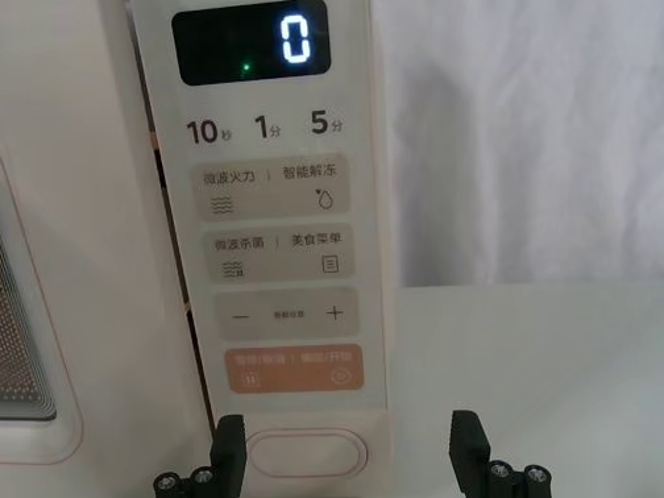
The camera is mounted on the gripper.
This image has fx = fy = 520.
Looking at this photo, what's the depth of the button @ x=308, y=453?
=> 23.8 cm
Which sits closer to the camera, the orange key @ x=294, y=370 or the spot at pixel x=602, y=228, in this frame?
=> The orange key @ x=294, y=370
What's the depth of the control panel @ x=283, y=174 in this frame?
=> 19.1 cm
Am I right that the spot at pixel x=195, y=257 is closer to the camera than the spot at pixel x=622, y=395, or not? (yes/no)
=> Yes
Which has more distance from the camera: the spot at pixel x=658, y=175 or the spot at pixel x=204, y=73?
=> The spot at pixel x=658, y=175
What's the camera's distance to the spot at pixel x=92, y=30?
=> 17.6 cm
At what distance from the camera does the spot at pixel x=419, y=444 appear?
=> 29.7 cm
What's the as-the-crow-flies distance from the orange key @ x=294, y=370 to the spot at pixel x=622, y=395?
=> 22.7 cm
